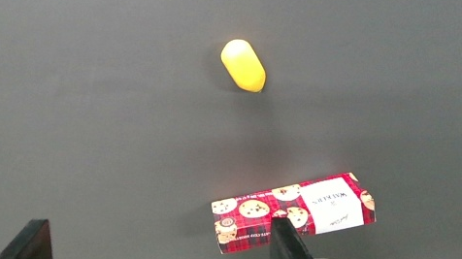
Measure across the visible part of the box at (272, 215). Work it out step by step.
Physical size: about 25.1 cm
Opposite edges: (214, 228), (370, 195)
Apparent size = sqrt((370 - 214)^2 + (228 - 195)^2) = 159 px
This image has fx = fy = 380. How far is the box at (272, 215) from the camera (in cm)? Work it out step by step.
Depth = focal length * physical size / apparent size = 380 * 25.1 / 159 = 60.0 cm
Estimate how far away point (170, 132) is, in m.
0.605
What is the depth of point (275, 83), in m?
0.589
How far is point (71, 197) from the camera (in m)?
0.629
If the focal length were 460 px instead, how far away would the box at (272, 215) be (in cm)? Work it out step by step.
Depth = focal length * physical size / apparent size = 460 * 25.1 / 159 = 72.6 cm
